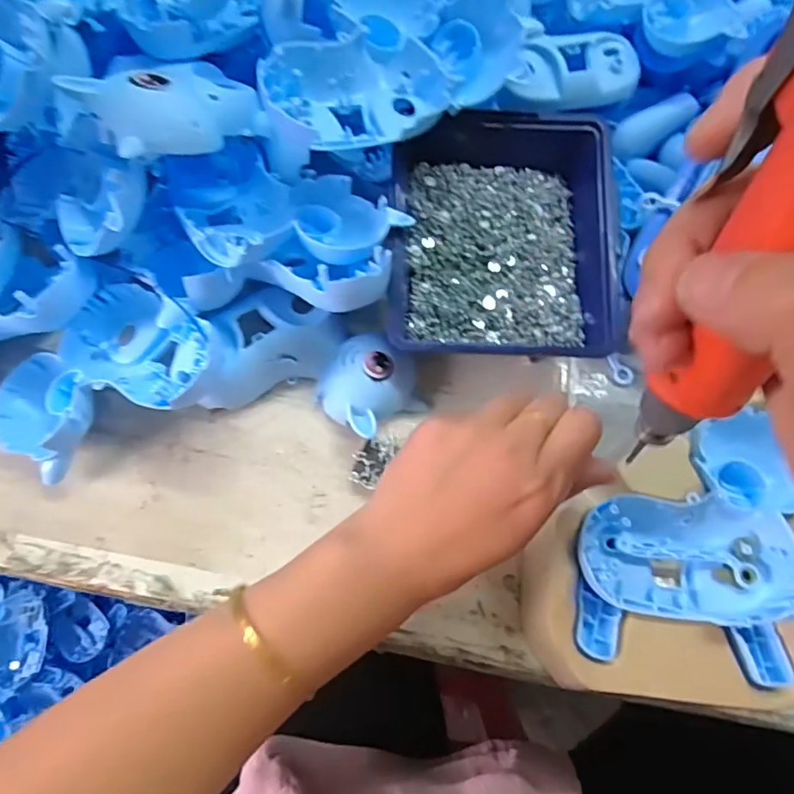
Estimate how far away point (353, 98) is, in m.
0.30
